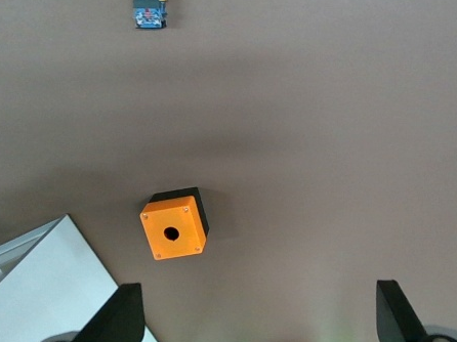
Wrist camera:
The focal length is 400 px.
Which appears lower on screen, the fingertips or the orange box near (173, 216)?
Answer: the fingertips
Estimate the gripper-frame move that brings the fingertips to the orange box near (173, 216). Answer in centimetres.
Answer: left 14.2 centimeters, down 8.6 centimeters, forward 38.1 centimeters
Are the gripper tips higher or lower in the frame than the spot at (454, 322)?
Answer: higher
